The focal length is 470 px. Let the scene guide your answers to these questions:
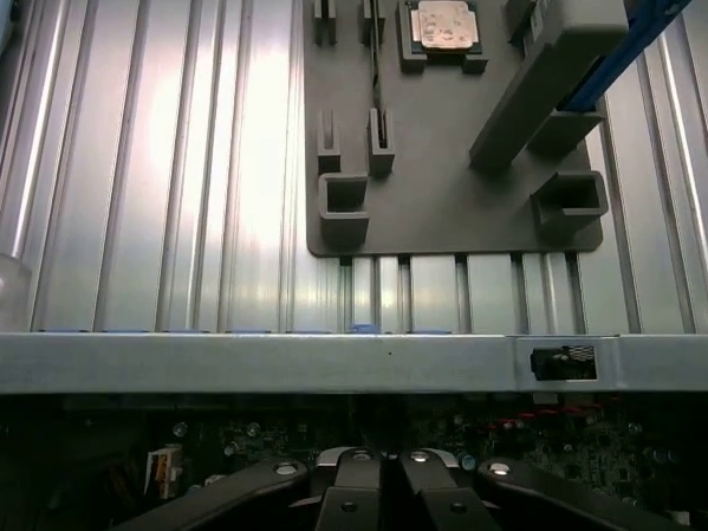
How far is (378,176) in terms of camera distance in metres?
0.34

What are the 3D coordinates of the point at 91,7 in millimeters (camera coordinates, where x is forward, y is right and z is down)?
(378, -213, -209)

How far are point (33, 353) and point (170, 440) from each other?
157 mm

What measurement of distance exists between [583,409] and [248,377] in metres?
0.23

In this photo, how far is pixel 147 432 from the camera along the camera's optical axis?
0.26 m

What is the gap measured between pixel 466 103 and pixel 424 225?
10.6 cm

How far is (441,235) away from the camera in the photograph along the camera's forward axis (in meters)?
0.33

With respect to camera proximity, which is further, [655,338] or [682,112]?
[682,112]

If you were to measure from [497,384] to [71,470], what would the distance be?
171 millimetres

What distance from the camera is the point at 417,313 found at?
0.31 meters

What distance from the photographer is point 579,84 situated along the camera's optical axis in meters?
0.30

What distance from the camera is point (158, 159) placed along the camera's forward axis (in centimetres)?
33.9

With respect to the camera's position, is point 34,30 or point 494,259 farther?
point 34,30

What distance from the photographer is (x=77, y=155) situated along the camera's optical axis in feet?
1.10

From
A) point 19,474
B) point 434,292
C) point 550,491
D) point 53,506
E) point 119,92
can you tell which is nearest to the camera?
point 550,491

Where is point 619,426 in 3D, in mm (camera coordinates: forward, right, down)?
(280, 163, 98)

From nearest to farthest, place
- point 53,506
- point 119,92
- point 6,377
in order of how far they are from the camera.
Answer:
point 6,377 < point 53,506 < point 119,92

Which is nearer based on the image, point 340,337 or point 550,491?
point 550,491

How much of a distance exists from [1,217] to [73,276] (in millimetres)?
68

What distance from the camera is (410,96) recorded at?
0.36 m

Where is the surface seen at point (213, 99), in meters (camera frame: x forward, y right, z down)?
(0.357, -0.108, -0.127)

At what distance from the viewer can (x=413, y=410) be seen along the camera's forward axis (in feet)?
0.91

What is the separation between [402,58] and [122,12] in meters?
0.23
